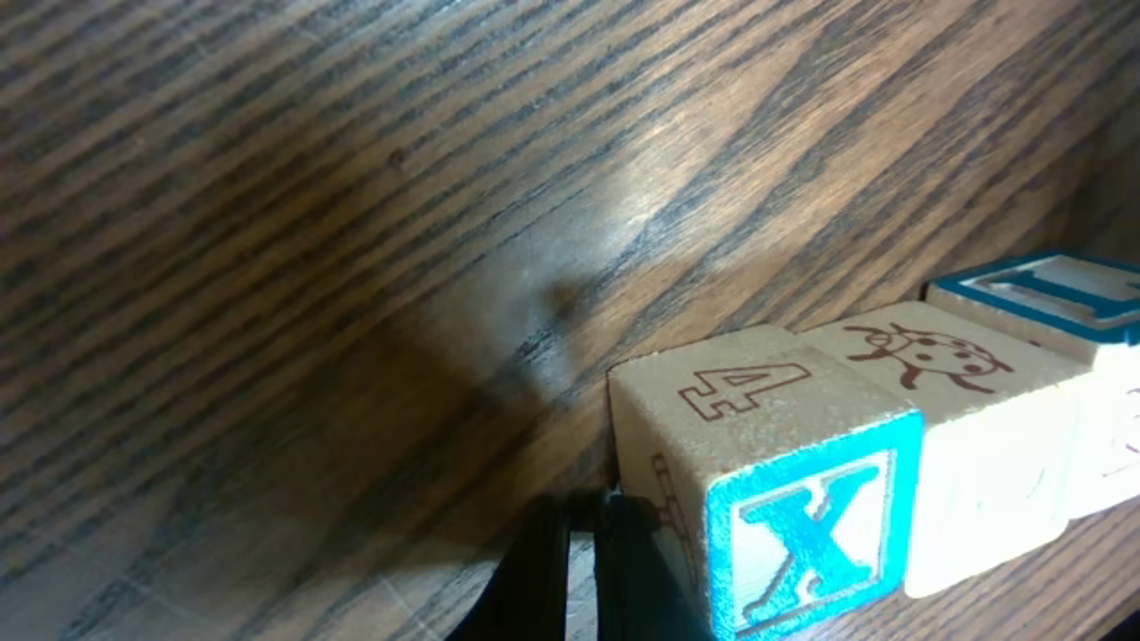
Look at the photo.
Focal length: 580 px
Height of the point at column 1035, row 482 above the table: 1 inch
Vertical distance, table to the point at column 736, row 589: 1 inch
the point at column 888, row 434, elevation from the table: 1 inch
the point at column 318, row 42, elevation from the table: 0 inches
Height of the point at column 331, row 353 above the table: 0 inches
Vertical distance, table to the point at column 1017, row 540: 1 inch
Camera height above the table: 3 inches
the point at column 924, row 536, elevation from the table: 1 inch
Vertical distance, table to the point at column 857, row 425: 1 inch
